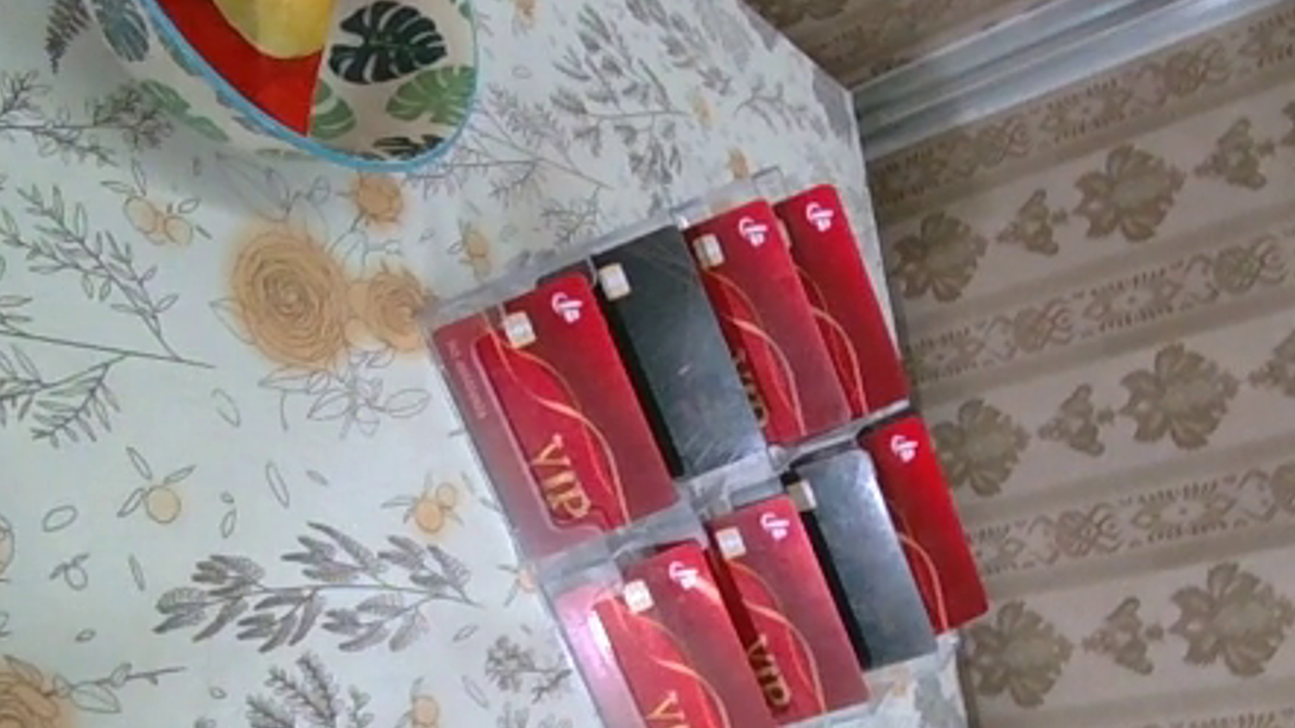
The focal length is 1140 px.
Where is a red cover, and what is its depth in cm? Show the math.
Location: (855, 331)
Endpoints: (804, 193), (883, 404)
Size in the image = √((883 − 804)² + (404 − 193)²) = 225 px
Actual size ≈ 8.4 cm
Distance = focal length × actual size / size in the image = 1140 × 8.4 / 225 = 42.6 cm
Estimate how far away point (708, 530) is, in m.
0.411
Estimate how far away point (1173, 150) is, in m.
0.741
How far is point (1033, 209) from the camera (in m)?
0.786
